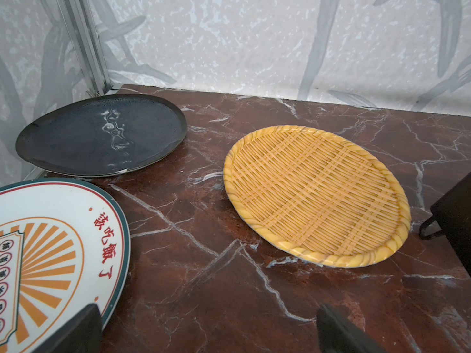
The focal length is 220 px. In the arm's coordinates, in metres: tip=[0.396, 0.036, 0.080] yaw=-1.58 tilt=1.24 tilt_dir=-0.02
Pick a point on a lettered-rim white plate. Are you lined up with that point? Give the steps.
Lettered-rim white plate: pixel (43, 281)
Going straight down, the gripper lands at: (206, 351)
Offset right in the image ≈ -0.125 m
Offset up in the image ≈ 0.041 m
Image right, in the arm's axes = (cos(yaw), sin(yaw)) = (cos(-1.58), sin(-1.58)) = (-0.009, -1.000)
Image up, in the arm's axes = (-sin(yaw), cos(yaw)) = (1.000, -0.009)
Move = offset right * image right + offset up * image up = -0.125 * (-0.009, -1.000) + 0.041 * (1.000, -0.009) = (0.042, 0.125) m
Target = tip + move = (0.396, 0.036) + (0.042, 0.125) = (0.438, 0.161) m
Distance to move = sqrt(0.042^2 + 0.125^2) = 0.132 m
Lined up (within 0.02 m)? 0.132 >= 0.02, so no
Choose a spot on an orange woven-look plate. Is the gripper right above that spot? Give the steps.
Orange woven-look plate: pixel (316, 195)
Going straight down, the gripper lands at: (206, 351)
Offset right in the image ≈ 0.116 m
Offset up in the image ≈ 0.127 m
Image right, in the arm's axes = (cos(yaw), sin(yaw)) = (cos(-1.58), sin(-1.58)) = (-0.009, -1.000)
Image up, in the arm's axes = (-sin(yaw), cos(yaw)) = (1.000, -0.009)
Move = offset right * image right + offset up * image up = 0.116 * (-0.009, -1.000) + 0.127 * (1.000, -0.009) = (0.126, -0.117) m
Target = tip + move = (0.396, 0.036) + (0.126, -0.117) = (0.522, -0.081) m
Distance to move = sqrt(0.126^2 + (-0.117)^2) = 0.172 m
Lined up (within 0.02 m)? 0.172 >= 0.02, so no
